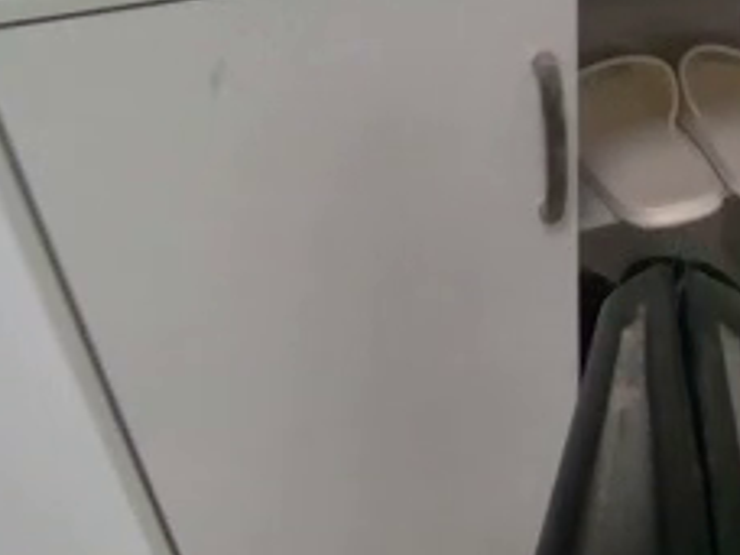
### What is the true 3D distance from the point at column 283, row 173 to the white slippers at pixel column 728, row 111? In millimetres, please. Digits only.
336

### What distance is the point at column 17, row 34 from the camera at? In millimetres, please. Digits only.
441

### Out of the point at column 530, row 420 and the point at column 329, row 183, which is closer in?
point at column 329, row 183

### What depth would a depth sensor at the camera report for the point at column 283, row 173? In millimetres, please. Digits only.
500

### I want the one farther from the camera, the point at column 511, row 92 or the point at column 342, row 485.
point at column 342, row 485

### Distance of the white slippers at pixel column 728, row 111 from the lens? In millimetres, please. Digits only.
685

